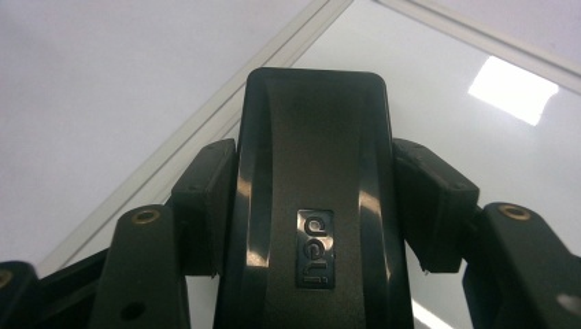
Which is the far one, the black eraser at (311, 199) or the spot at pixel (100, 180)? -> spot at pixel (100, 180)
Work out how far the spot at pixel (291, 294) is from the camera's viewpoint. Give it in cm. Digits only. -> 6.9
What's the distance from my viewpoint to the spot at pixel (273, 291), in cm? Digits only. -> 6.9
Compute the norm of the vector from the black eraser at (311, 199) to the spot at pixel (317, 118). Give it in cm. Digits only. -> 2.5
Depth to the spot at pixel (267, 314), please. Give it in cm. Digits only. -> 6.7
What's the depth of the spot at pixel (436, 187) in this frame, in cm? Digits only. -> 6.9
